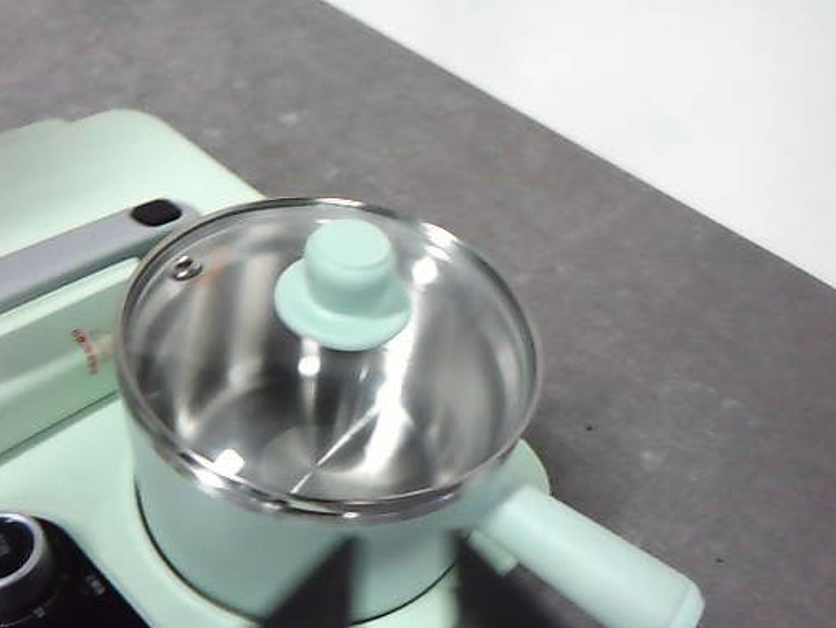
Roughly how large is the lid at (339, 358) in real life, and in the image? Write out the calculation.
Physical size ~ 15.5 cm
Edges: (118, 338), (538, 376)
Size in the image = sqrt((538 - 118)**2 + (376 - 338)**2) = 422 px
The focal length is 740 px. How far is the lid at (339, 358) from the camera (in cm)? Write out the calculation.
Distance from the camera = focal length * physical size / size in the image = 740 * 15.5 / 422 = 27.2 cm
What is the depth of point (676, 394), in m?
0.50
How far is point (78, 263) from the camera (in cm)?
30.8
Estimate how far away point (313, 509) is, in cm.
23.0
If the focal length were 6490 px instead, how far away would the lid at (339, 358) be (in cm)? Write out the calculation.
Distance from the camera = focal length * physical size / size in the image = 6490 * 15.5 / 422 = 238.4 cm
